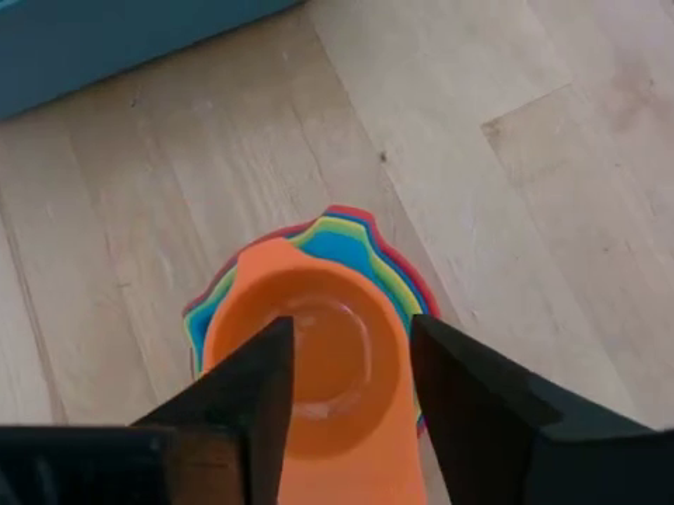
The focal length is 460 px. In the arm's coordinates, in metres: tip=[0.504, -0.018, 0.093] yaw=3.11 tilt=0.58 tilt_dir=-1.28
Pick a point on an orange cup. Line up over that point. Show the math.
Orange cup: pixel (305, 349)
Where the gripper would land: (359, 336)
Offset right in the picture ≈ -0.017 m
Offset up in the picture ≈ -0.004 m
Picture right, in the arm's axes = (cos(yaw), sin(yaw)) = (cos(3.11), sin(3.11)) = (-1.000, 0.032)
Picture up, in the arm's axes = (-sin(yaw), cos(yaw)) = (-0.032, -1.000)
Move = offset right × picture right + offset up × picture up = -0.017 × (-1.000, 0.032) + (-0.004) × (-0.032, -1.000) = (0.017, 0.003) m
New position = tip + move = (0.504, -0.018) + (0.017, 0.003) = (0.521, -0.015) m
Distance to move = √(0.017² + 0.003²) = 0.017 m
Already lined up (within 0.02 m)? 0.017 < 0.02, so yes
